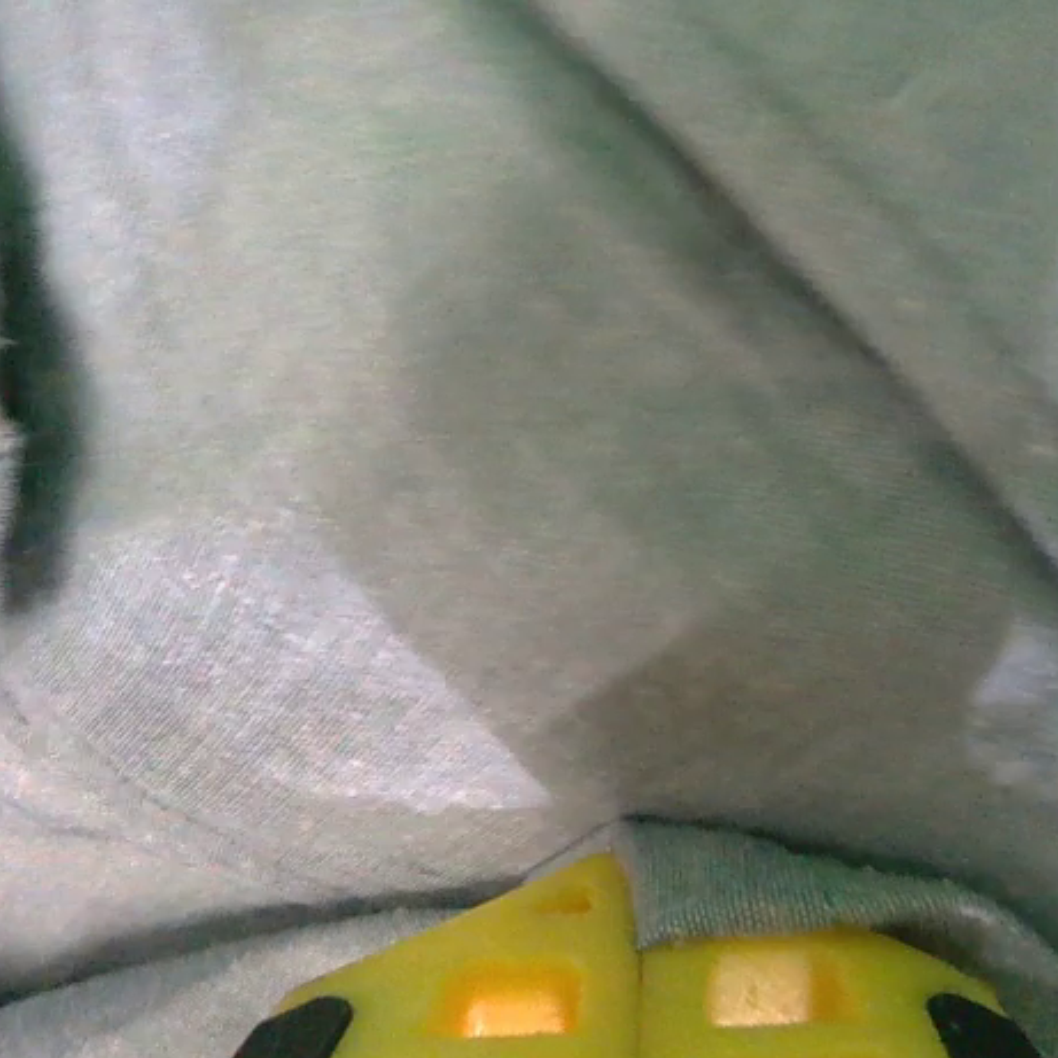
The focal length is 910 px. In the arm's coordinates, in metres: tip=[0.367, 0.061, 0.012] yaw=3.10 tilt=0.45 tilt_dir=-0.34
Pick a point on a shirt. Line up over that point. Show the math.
Shirt: pixel (581, 460)
Spot straight below the gripper: (643, 889)
Offset right in the picture ≈ -0.007 m
Offset up in the picture ≈ 0.045 m
Picture right, in the arm's axes = (cos(yaw), sin(yaw)) = (cos(3.10), sin(3.10)) = (-0.999, 0.042)
Picture up, in the arm's axes = (-sin(yaw), cos(yaw)) = (-0.042, -0.999)
Move = offset right × picture right + offset up × picture up = -0.007 × (-0.999, 0.042) + 0.045 × (-0.042, -0.999) = (0.005, -0.045) m
Goal = tip + move = (0.367, 0.061) + (0.005, -0.045) = (0.372, 0.016) m
Distance to move = √(0.005² + (-0.045)²) = 0.045 m
Lined up before the move (within 0.02 m)? 0.045 ≥ 0.02, so no
